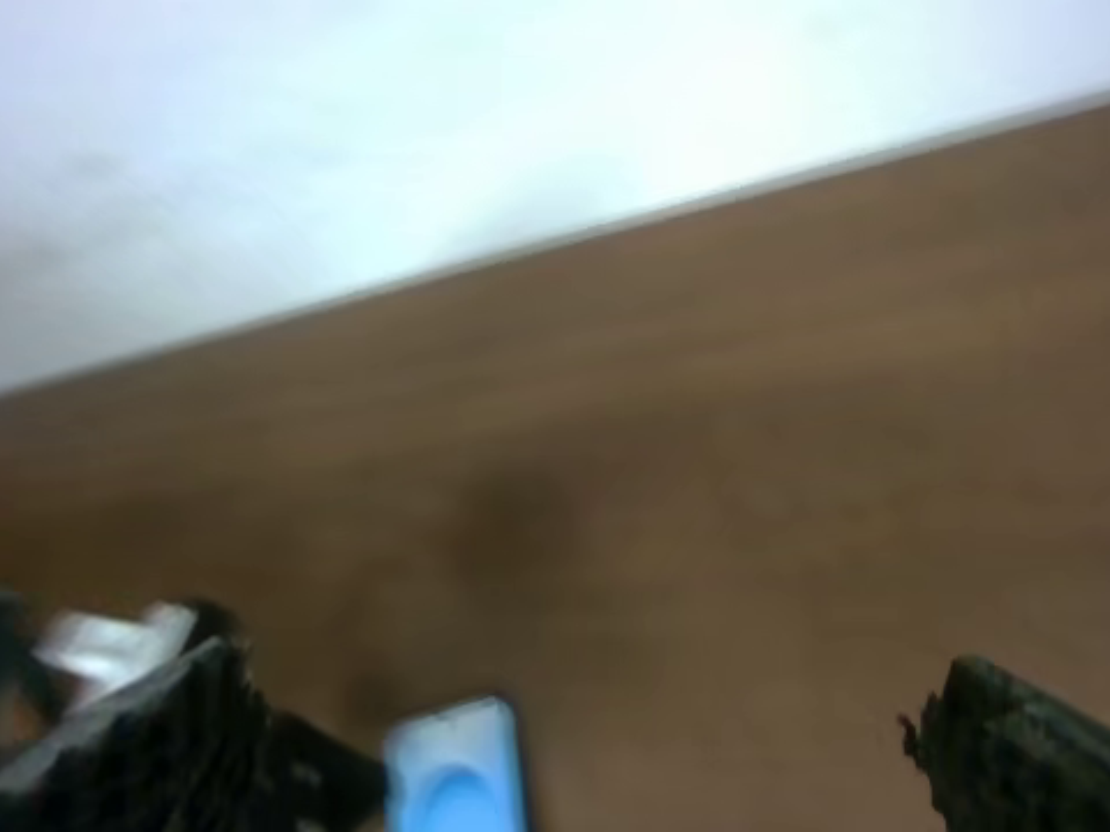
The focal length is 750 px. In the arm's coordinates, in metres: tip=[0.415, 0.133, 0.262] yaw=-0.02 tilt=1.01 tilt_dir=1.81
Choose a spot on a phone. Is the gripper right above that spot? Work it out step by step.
Phone: pixel (454, 763)
Spot straight below the gripper: (849, 803)
Offset right in the image ≈ -0.189 m
Offset up in the image ≈ 0.021 m
Image right, in the arm's axes = (cos(yaw), sin(yaw)) = (cos(-0.02), sin(-0.02)) = (1.000, -0.020)
Image up, in the arm's axes = (-sin(yaw), cos(yaw)) = (0.020, 1.000)
Move = offset right × image right + offset up × image up = -0.189 × (1.000, -0.020) + 0.021 × (0.020, 1.000) = (-0.189, 0.025) m
New position = tip + move = (0.415, 0.133) + (-0.189, 0.025) = (0.226, 0.158) m
Distance to move = √((-0.189)² + 0.025²) = 0.191 m
Lined up (within 0.02 m)? 0.191 ≥ 0.02, so no
